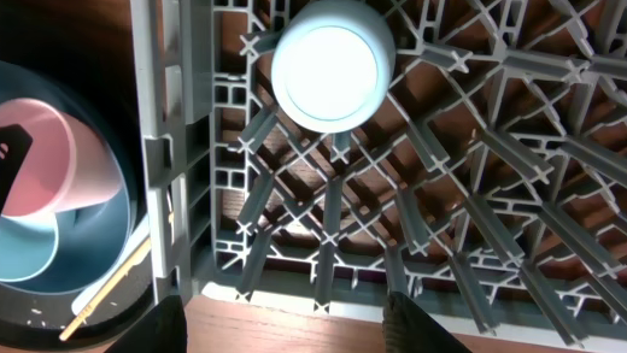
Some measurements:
Q1. Please report the distance between the lens and pixel <130, 306>. Give it in meters.
A1. 0.38

Q2. For this image, determine the depth of pixel <130, 82>. Give it in meters.
A2. 0.29

Q3. Give me the depth of pixel <527, 256>. Give it in meters.
A3. 0.31

Q4. Does pixel <57, 249> or pixel <129, 183> sit farther from the camera?
A4. pixel <57, 249>

Q5. Report the depth value at pixel <341, 111>. Give it in meters.
A5. 0.19

Q6. What depth does the camera see pixel <617, 269> at? Give it in meters.
A6. 0.22

